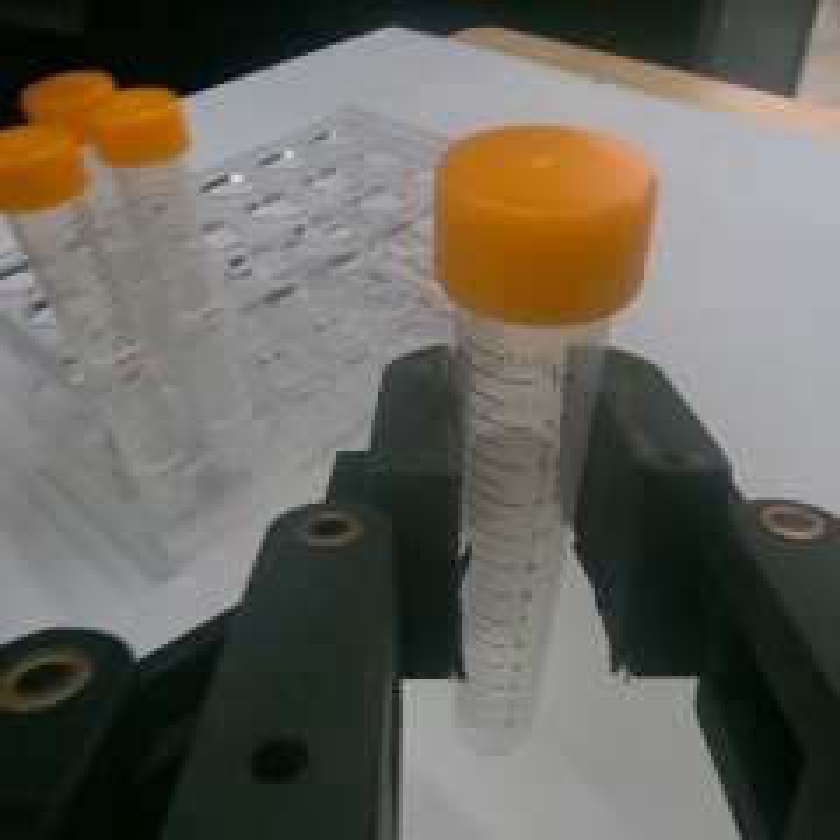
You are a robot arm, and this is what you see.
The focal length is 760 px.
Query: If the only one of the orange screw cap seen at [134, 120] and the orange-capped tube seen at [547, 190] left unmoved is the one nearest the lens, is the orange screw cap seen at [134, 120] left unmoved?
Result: no
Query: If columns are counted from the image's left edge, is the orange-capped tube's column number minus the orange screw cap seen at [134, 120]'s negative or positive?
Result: positive
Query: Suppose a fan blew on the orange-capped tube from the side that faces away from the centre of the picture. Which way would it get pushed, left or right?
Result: left
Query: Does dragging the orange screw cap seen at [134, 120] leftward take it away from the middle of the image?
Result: yes
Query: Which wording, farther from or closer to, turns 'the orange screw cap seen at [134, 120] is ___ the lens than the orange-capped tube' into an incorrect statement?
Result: closer to
